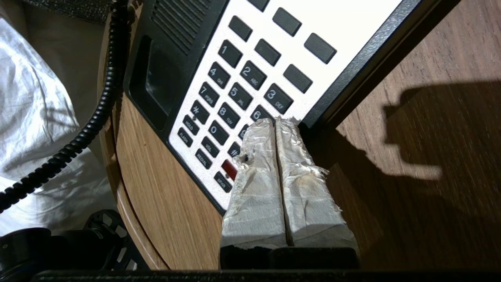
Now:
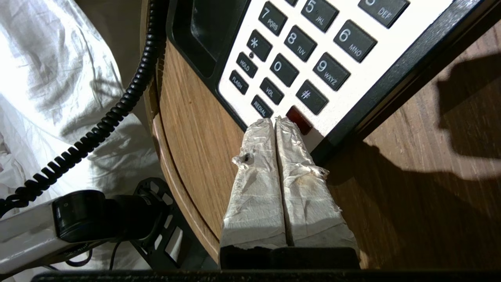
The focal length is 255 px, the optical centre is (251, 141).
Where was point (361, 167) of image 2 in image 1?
hidden
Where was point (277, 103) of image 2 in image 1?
[214, 156]
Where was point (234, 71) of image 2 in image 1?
[181, 128]
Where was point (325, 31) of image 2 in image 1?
[244, 110]
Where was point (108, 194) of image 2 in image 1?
[55, 230]
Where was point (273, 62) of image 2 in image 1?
[210, 126]
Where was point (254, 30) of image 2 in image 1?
[196, 100]
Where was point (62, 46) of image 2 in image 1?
[11, 82]
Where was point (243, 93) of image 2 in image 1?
[189, 146]
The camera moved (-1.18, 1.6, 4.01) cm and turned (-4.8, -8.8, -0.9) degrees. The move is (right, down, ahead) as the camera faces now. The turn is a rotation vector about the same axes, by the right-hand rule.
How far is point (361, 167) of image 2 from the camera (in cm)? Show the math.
Match in image 1: hidden, so can't triangulate
Depth ~ 15.2 cm
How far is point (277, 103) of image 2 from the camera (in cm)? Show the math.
Match in image 1: (214, 156)
Lens distortion: small
Without the rotation = (214, 156) rotated by (4.8, 8.8, 0.9) degrees = (253, 134)
Disparity in y = 134 - 103 = 31 px
Pixels from centre = 134 - 141 = -7 px
Depth = (focal length * move down - pixels from centre * move ahead) / disparity = (255 * 1.6 - (-7) * 4.01) / 31 = (408 - (-28.07)) / 31 = 436.07 / 31 = 14.1 cm
